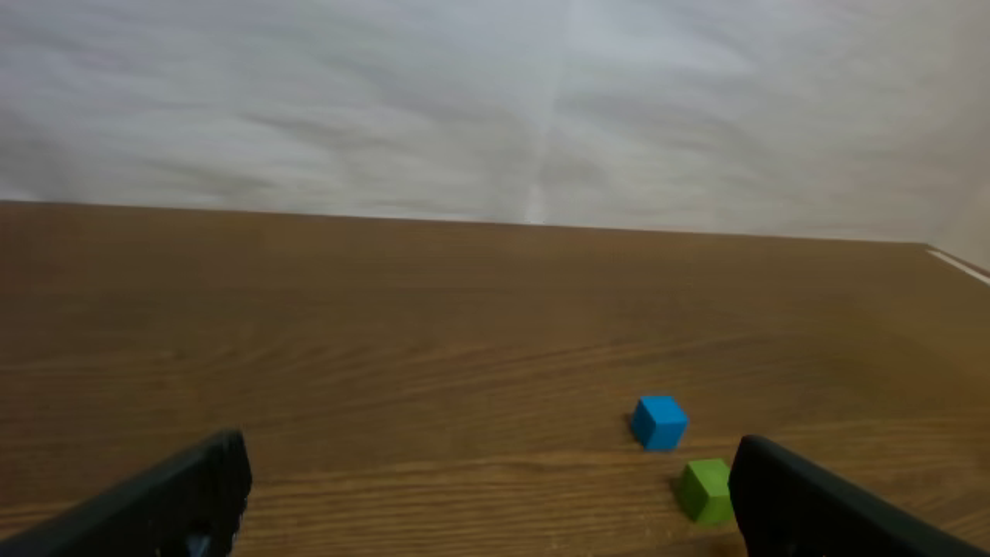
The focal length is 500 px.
Question: how far forward along the gripper's axis is the blue cube relative to the finger tips
I need it in millimeters. No need to be exact. Reply in plain English.
Answer: 202 millimeters forward.

Question: Estimate the left/right move needed to align the gripper with the blue cube. I need it in millimeters. No need to be exact. Reply in plain English.
Answer: That's 109 millimeters to the right.

